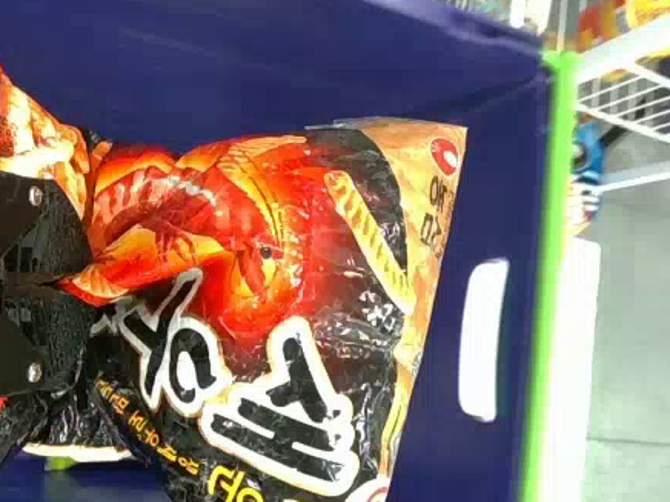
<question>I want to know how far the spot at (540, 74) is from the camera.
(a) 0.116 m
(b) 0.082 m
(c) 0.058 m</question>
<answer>a</answer>
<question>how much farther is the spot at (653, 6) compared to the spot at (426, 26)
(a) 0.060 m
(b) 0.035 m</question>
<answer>a</answer>
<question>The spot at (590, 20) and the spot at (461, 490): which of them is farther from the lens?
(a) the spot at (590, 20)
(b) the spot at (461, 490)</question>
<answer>a</answer>
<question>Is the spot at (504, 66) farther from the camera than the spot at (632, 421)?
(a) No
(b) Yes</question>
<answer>a</answer>
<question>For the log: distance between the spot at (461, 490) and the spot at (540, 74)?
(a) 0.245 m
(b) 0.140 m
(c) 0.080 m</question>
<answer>c</answer>
